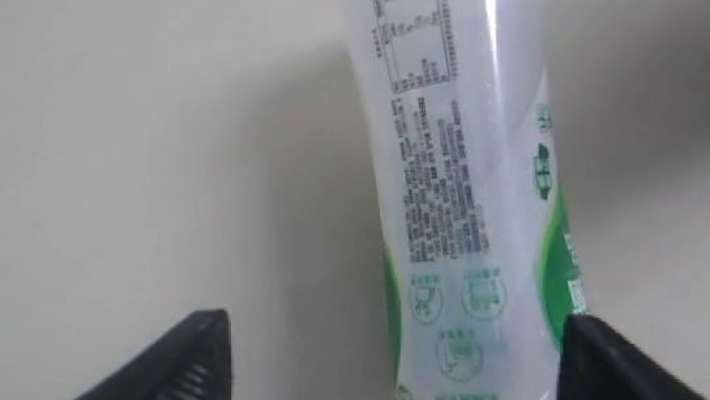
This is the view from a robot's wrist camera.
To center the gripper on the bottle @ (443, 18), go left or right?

right

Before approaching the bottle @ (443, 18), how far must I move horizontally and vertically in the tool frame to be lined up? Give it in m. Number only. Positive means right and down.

0.011, -0.054

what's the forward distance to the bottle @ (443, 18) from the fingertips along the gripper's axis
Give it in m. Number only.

0.081

